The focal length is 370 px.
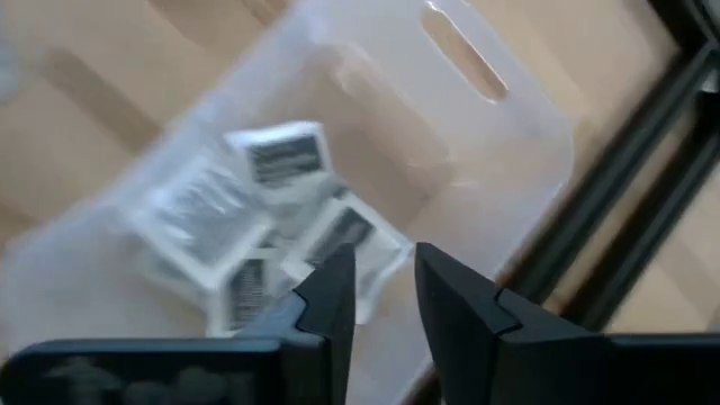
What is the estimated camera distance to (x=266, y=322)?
62mm

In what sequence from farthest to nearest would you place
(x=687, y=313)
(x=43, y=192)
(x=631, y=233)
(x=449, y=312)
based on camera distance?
(x=687, y=313) → (x=631, y=233) → (x=43, y=192) → (x=449, y=312)

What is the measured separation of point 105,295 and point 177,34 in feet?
0.461

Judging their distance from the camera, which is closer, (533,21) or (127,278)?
(127,278)

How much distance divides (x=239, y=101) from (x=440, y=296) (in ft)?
0.534

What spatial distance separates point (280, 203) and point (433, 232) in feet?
0.325

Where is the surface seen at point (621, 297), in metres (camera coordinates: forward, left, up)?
(0.259, -0.188, -0.070)

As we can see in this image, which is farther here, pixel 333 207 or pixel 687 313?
pixel 687 313

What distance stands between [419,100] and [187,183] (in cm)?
14.2

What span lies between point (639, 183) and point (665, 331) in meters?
0.125

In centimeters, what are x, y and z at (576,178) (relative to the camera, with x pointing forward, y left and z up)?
(26.5, -15.9, 1.6)

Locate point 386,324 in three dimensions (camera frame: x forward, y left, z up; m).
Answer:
(0.225, -0.017, -0.077)

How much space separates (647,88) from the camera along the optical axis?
0.923ft

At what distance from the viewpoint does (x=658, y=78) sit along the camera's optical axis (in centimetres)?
28.4

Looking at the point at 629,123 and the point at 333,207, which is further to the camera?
the point at 629,123

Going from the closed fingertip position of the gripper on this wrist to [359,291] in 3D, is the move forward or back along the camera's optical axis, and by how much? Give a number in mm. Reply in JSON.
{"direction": "forward", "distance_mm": 87}

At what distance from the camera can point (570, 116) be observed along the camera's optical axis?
26.3 cm

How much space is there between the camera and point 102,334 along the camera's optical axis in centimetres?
18.6

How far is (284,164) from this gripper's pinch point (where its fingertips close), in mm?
104

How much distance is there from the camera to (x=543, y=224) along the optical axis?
253 mm

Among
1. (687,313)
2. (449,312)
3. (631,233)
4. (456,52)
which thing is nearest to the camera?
(449,312)

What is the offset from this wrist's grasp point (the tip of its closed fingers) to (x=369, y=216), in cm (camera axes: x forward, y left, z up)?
(8.8, 0.4, 1.0)

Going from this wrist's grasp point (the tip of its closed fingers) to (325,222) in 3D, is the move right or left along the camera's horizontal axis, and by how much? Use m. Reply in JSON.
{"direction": "left", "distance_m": 0.027}

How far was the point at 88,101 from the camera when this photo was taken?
0.182 metres

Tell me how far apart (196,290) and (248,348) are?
177 millimetres

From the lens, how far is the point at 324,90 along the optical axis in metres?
0.213

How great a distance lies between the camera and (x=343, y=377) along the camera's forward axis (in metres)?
0.080
